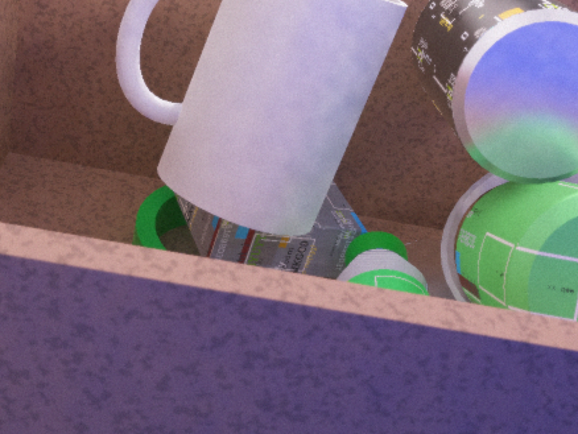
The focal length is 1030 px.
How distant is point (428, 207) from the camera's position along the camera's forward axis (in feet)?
1.974

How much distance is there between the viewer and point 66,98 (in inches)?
22.15

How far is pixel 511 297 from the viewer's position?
0.376 meters

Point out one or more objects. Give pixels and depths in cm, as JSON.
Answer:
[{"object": "mug", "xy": [264, 83], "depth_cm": 41.4}, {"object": "can", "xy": [520, 77], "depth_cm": 40.6}, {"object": "jar", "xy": [576, 257], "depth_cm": 37.0}]

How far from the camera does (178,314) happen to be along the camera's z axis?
27.1 cm

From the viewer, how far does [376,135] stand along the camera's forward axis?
57.3cm

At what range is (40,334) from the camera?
27.6 centimetres

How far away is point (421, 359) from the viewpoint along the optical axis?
280mm
